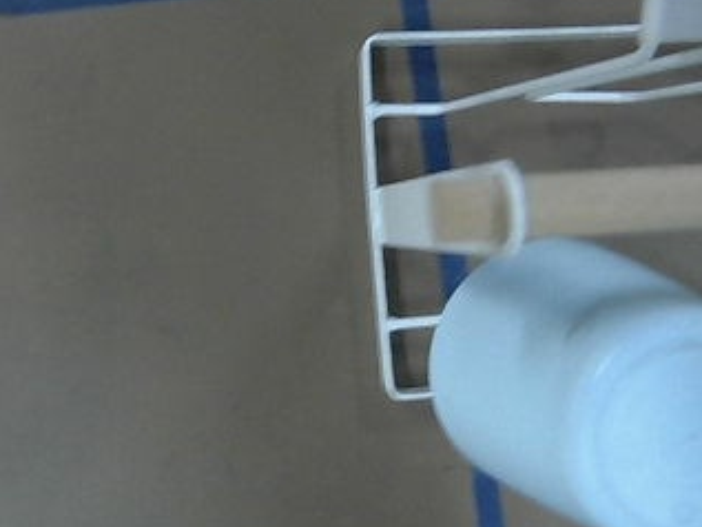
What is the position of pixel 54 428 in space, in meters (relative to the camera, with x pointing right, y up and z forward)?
(-0.107, -0.059, 0.369)

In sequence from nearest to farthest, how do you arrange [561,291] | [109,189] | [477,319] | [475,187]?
[475,187], [561,291], [477,319], [109,189]

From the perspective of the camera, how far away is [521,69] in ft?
1.26

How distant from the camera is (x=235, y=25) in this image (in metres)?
0.37

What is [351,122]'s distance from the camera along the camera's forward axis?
0.38m

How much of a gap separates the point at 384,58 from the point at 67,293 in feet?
0.47

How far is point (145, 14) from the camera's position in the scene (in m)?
0.37

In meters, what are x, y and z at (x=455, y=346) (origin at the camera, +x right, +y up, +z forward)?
(0.031, -0.024, 0.304)

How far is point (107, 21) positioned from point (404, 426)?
0.18 m

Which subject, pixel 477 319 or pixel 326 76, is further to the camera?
pixel 326 76

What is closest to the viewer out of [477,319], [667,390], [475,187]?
[475,187]

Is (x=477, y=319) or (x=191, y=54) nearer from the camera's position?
(x=477, y=319)

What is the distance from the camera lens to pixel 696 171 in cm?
21.3

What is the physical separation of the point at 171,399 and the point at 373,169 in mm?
111

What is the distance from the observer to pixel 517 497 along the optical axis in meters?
0.39

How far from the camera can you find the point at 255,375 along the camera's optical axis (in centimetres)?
37.7

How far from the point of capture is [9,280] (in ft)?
1.20

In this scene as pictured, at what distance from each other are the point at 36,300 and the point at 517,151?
0.18 m

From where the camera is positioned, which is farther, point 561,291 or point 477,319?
point 477,319

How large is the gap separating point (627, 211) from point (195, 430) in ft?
0.70

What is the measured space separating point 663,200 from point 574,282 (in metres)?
0.07

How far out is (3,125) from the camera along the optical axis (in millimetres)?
364

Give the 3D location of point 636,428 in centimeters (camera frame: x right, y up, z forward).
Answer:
(6.5, -3.7, 23.7)
